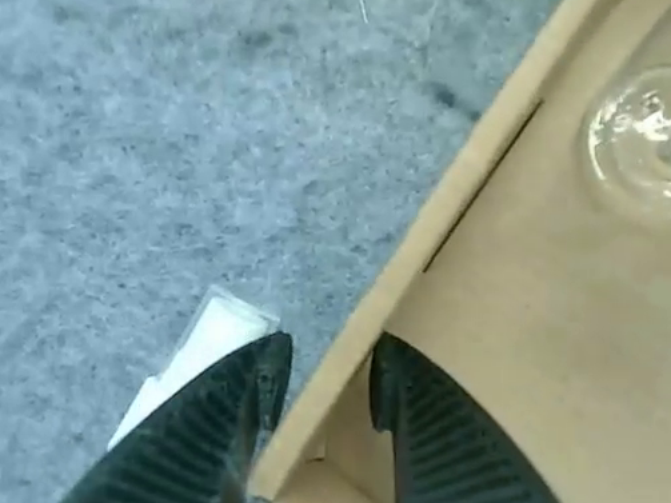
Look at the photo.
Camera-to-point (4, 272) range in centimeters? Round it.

Approx. 15 centimeters

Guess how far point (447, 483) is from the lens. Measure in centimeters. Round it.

Approx. 9 centimeters

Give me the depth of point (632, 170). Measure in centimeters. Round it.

Approx. 14 centimeters

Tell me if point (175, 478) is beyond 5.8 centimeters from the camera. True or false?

True

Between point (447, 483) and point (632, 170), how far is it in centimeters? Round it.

Approx. 9 centimeters

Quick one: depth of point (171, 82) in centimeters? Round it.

Approx. 15 centimeters

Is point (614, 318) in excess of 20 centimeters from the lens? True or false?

False

